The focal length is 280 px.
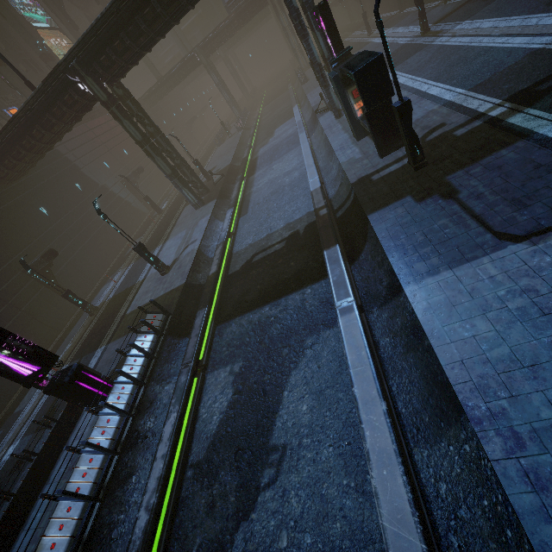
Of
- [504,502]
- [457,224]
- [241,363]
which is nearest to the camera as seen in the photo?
[504,502]

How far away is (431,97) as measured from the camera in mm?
13922

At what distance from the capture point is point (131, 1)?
1547 cm

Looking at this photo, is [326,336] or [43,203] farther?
[43,203]

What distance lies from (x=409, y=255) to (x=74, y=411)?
1464 cm

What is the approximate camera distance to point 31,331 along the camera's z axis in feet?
68.5

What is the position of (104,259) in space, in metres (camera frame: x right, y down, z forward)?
(-17.96, -1.76, 28.95)

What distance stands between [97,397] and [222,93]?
5260cm

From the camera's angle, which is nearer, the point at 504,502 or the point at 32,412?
the point at 504,502

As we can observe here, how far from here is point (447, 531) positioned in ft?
15.6

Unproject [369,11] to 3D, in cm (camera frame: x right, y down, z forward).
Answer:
(1586, -4481, 4678)

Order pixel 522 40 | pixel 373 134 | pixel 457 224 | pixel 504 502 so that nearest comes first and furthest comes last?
1. pixel 504 502
2. pixel 457 224
3. pixel 373 134
4. pixel 522 40

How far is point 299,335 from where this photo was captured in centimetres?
966

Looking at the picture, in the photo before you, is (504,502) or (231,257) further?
(231,257)

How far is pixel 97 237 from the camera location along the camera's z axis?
29047 millimetres

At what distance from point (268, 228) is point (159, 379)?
9.99 meters

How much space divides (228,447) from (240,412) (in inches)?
39.0

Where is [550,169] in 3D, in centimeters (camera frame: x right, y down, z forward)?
(722, -280, 725)

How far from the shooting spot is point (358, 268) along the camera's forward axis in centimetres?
1012

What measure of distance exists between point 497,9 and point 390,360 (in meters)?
23.7

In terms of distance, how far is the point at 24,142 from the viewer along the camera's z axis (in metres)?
20.6

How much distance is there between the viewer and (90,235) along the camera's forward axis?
28.6 meters

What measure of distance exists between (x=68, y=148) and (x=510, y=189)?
39.0m
